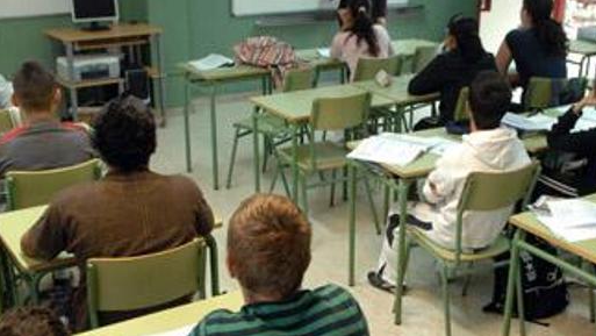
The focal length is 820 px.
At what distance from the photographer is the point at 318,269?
4.40 m

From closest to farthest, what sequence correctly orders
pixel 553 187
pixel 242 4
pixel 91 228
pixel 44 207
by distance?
1. pixel 91 228
2. pixel 44 207
3. pixel 553 187
4. pixel 242 4

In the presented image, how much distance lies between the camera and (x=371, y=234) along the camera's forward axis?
4.87m

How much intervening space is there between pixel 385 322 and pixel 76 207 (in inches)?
70.3

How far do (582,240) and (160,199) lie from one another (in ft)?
4.80

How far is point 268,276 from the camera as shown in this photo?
1652 mm

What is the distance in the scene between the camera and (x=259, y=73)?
18.5ft

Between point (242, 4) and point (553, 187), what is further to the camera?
point (242, 4)

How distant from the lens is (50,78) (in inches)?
134

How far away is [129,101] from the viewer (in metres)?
2.71

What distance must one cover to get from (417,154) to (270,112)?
1209 millimetres

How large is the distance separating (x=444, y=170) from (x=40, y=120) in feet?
5.61

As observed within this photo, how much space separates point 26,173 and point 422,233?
1.69 meters

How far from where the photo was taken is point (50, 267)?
2669 mm

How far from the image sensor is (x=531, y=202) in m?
3.89

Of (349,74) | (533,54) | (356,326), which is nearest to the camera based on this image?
(356,326)

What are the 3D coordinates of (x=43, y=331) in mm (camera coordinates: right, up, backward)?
(-449, -290, -1446)

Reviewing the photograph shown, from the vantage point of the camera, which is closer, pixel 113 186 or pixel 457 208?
pixel 113 186

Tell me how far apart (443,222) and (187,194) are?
1.29 m

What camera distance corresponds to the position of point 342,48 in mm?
5902

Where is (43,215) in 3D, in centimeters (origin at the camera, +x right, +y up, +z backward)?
(-81, -15, -262)

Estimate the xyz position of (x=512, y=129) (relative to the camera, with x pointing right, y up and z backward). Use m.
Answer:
(0.98, 0.17, -3.71)

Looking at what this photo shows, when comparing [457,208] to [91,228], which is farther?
[457,208]
